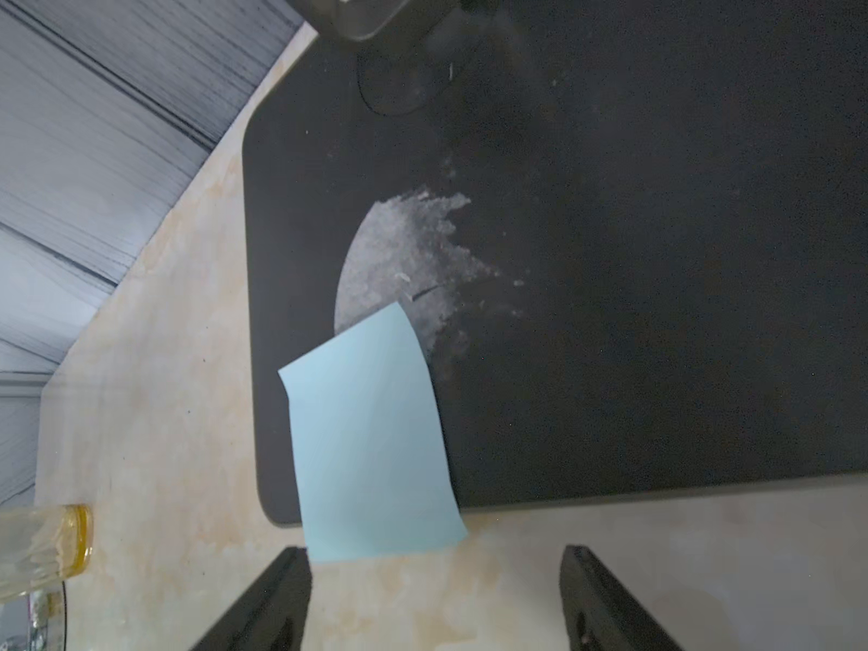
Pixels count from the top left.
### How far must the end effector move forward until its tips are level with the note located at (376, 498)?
approximately 2.7 centimeters

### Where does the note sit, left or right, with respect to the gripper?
left

